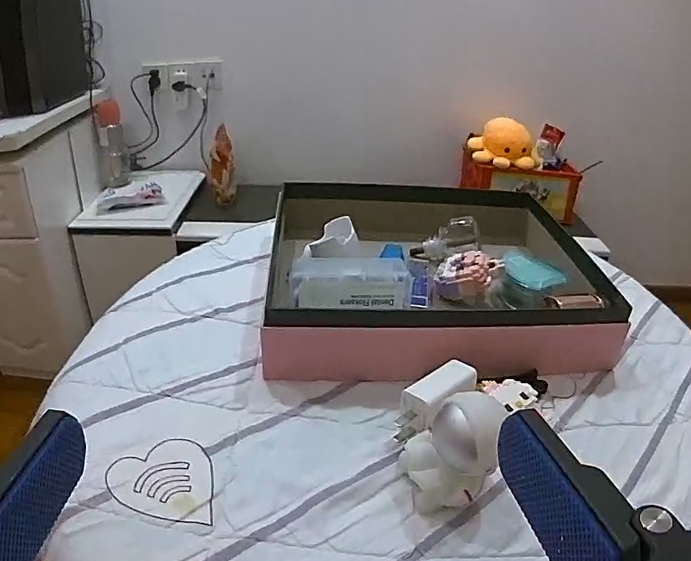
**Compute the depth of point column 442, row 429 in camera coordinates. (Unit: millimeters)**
~250 mm

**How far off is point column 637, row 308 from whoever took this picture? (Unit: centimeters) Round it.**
~44 cm

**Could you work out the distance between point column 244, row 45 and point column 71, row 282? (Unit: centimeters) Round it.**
~83 cm

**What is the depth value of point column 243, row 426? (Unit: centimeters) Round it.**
~30 cm

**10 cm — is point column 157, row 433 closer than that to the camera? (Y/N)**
N

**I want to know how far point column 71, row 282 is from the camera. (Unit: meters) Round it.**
~1.19 m

